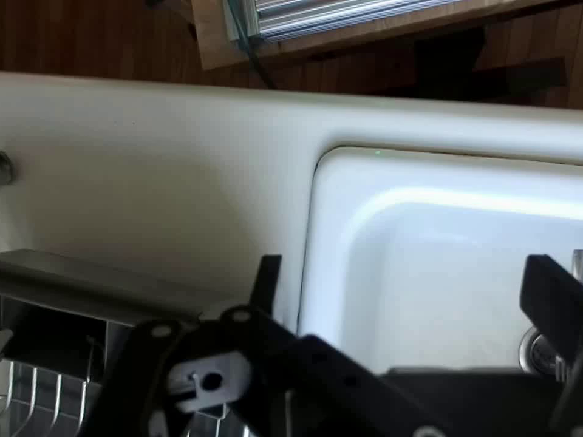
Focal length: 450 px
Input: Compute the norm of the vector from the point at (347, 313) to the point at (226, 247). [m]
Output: About 0.142m
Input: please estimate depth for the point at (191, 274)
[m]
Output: About 0.485m
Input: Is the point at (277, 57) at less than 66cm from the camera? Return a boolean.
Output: True
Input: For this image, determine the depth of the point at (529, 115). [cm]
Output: About 38.1cm
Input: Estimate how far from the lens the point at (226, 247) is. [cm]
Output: About 47.0cm
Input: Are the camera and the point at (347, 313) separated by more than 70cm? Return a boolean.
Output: False
